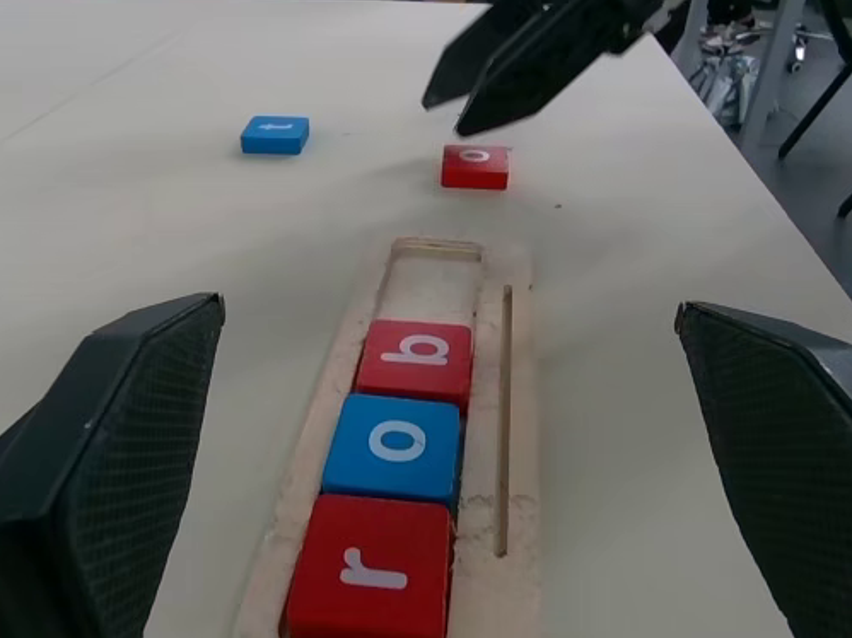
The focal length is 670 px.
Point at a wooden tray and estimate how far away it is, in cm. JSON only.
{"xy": [432, 280], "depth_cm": 23.2}
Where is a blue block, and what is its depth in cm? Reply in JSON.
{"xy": [395, 446], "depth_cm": 15.6}
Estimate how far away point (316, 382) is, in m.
0.19
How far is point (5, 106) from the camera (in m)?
0.40
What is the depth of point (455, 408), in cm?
16.7
